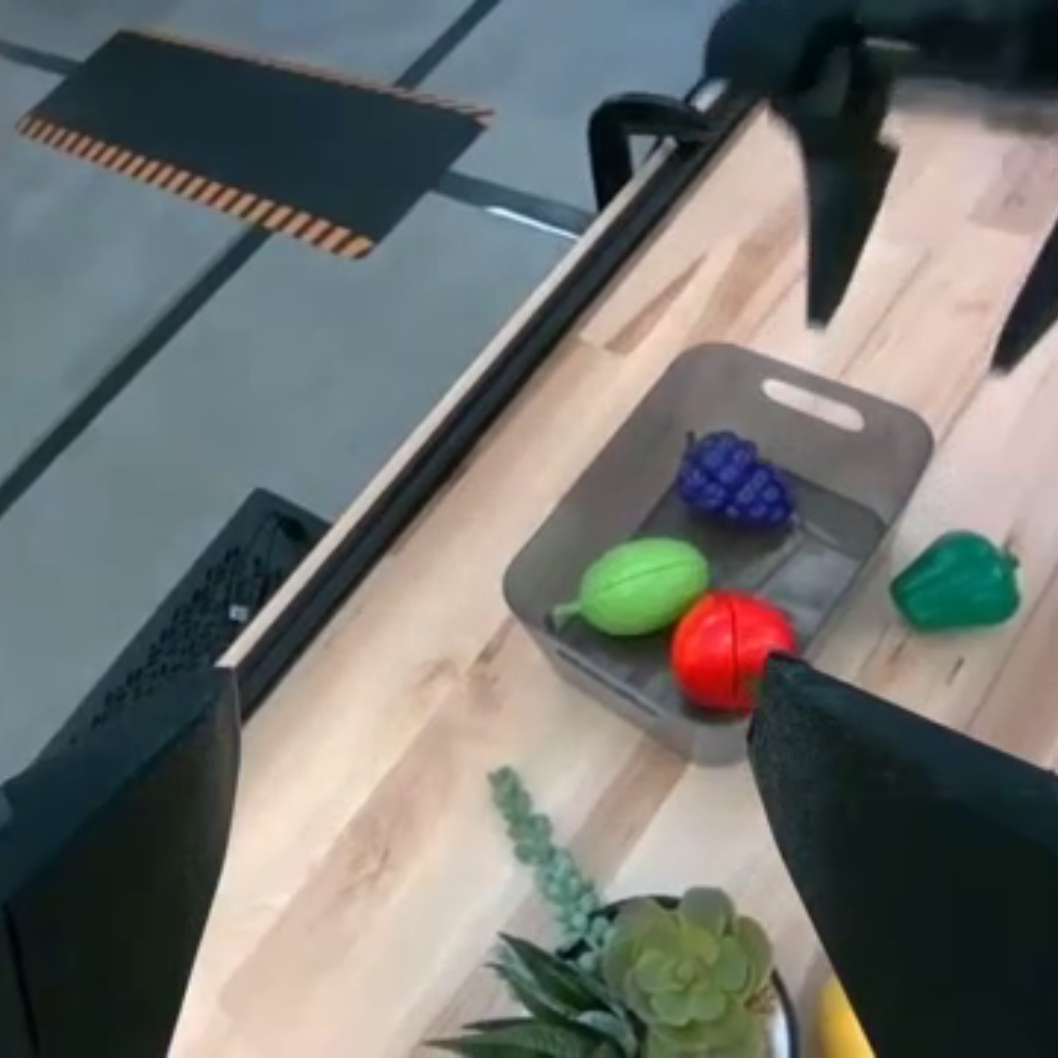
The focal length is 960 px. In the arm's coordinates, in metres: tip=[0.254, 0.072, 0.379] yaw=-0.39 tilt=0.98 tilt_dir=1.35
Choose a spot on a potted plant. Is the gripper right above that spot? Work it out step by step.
Potted plant: at (656, 985)
Spot straight below the gripper: below the image
Offset right in the image ~ 0.014 m
Offset up in the image ~ 0.022 m
Image right, in the arm's axes = (cos(yaw), sin(yaw)) = (cos(-0.39), sin(-0.39)) = (0.925, -0.380)
Image up, in the arm's axes = (-sin(yaw), cos(yaw)) = (0.380, 0.925)
Move = offset right * image right + offset up * image up = 0.014 * (0.925, -0.380) + 0.022 * (0.380, 0.925) = (0.021, 0.015) m
Target = tip + move = (0.254, 0.072) + (0.021, 0.015) = (0.275, 0.087) m
Distance to move = sqrt(0.021**2 + 0.015**2) = 0.026 m
Lined up (within 0.02 m)? 0.026 >= 0.02, so no
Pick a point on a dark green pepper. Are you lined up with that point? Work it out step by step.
Dark green pepper: at (956, 586)
Spot straight below the gripper: below the image
Offset right in the image ~ 0.179 m
Offset up in the image ~ 0.196 m
Image right, in the arm's axes = (cos(yaw), sin(yaw)) = (cos(-0.39), sin(-0.39)) = (0.925, -0.380)
Image up, in the arm's axes = (-sin(yaw), cos(yaw)) = (0.380, 0.925)
Move = offset right * image right + offset up * image up = 0.179 * (0.925, -0.380) + 0.196 * (0.380, 0.925) = (0.240, 0.113) m
Target = tip + move = (0.254, 0.072) + (0.240, 0.113) = (0.494, 0.185) m
Distance to move = sqrt(0.240**2 + 0.113**2) = 0.265 m
Lined up (within 0.02 m)? 0.265 >= 0.02, so no
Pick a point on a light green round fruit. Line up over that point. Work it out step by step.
Light green round fruit: at (648, 577)
Spot straight below the gripper: below the image
Offset right in the image ~ 0.037 m
Offset up in the image ~ 0.220 m
Image right, in the arm's axes = (cos(yaw), sin(yaw)) = (cos(-0.39), sin(-0.39)) = (0.925, -0.380)
Image up, in the arm's axes = (-sin(yaw), cos(yaw)) = (0.380, 0.925)
Move = offset right * image right + offset up * image up = 0.037 * (0.925, -0.380) + 0.220 * (0.380, 0.925) = (0.118, 0.189) m
Target = tip + move = (0.254, 0.072) + (0.118, 0.189) = (0.372, 0.261) m
Distance to move = sqrt(0.118**2 + 0.189**2) = 0.223 m
Lined up before moving (within 0.02 m)? 0.223 >= 0.02, so no
